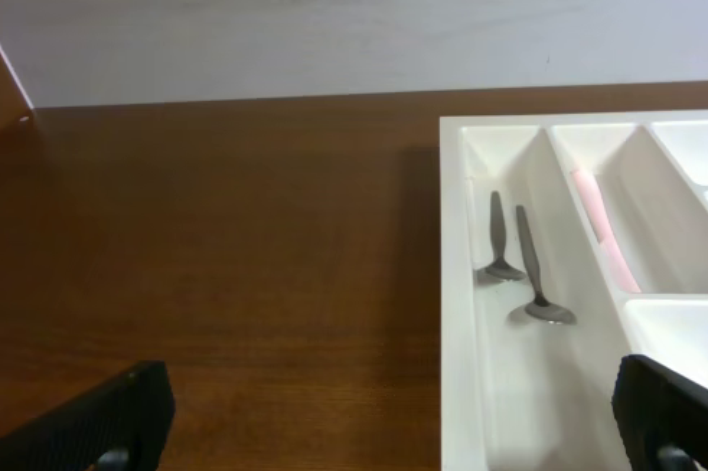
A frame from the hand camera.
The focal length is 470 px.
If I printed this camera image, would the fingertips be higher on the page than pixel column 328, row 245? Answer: no
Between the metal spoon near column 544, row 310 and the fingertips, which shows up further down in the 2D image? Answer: the fingertips
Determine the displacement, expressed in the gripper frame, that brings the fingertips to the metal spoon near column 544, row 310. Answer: 0.094m to the right; 0.112m down; 0.171m forward
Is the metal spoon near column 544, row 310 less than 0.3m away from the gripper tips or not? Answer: yes
